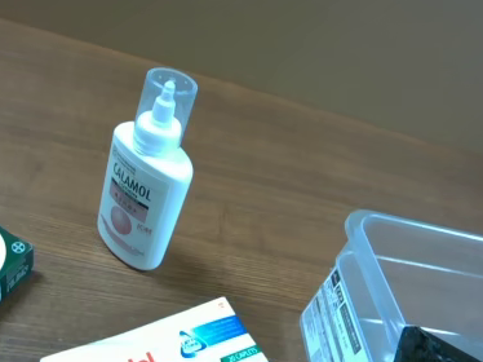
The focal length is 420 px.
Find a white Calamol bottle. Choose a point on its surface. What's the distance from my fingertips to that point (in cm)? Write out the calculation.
Where the fingertips would meet: at (194, 347), depth ≈ 9.5 cm
White Calamol bottle: at (147, 180), depth ≈ 25.3 cm
Ahead = object depth - fingertip depth = 25.3 - 9.5 = 15.8 cm
Right of the fingertips ≈ -2.9 cm
Down from the fingertips ≈ -4.5 cm
Distance = √(ahead² + right² + down²) = √(15.8² + (-2.9)² + (-4.5)²) = 16.7 cm
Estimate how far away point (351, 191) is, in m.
0.482
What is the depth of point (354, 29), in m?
0.562
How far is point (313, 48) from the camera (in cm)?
58.0
